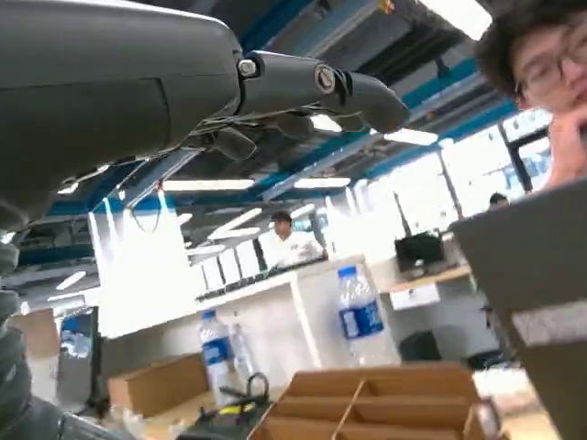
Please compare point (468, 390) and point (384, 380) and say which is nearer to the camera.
point (468, 390)
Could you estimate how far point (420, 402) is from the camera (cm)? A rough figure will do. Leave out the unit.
28
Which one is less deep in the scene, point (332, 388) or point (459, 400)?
point (459, 400)
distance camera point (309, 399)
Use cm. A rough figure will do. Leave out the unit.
37
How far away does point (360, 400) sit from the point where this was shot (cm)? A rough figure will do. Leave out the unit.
33
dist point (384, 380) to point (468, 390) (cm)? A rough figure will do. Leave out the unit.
7
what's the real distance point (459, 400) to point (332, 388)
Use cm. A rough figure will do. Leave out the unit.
13
